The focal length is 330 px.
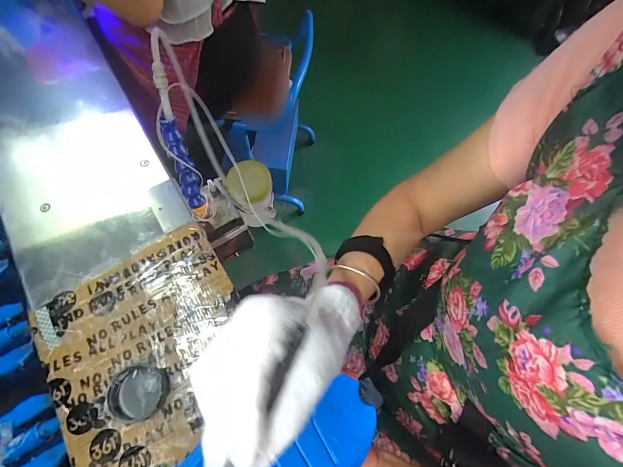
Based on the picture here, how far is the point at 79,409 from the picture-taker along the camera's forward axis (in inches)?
15.17

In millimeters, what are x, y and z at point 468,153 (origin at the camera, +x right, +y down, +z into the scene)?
(147, -75, 307)

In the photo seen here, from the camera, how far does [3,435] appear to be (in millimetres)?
403

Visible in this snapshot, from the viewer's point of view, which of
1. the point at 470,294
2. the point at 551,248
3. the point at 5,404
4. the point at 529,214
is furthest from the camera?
the point at 5,404

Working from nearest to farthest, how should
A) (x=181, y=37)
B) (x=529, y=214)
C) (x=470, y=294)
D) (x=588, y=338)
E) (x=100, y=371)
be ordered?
(x=588, y=338) → (x=529, y=214) → (x=470, y=294) → (x=100, y=371) → (x=181, y=37)

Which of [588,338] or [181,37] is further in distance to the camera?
[181,37]

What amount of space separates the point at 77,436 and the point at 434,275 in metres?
0.460

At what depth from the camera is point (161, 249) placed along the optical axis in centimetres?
46.6

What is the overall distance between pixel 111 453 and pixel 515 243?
46.4cm

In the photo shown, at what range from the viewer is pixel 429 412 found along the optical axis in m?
0.383

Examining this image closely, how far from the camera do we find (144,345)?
41.9cm

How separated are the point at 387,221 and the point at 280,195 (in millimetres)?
876

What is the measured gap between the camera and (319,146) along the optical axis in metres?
1.496

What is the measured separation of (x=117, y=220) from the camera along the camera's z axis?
0.489m

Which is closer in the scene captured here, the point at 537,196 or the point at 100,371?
the point at 537,196

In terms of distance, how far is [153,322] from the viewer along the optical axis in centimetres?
42.9

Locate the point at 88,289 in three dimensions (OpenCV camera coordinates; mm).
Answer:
(-301, 76, 441)

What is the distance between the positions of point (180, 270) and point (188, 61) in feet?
1.747

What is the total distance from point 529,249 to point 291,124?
0.826 meters

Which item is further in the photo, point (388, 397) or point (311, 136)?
point (311, 136)

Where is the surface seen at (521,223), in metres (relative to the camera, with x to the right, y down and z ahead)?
(0.153, -0.007, 0.238)

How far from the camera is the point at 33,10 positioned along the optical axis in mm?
1067

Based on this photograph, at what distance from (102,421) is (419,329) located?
1.263 feet
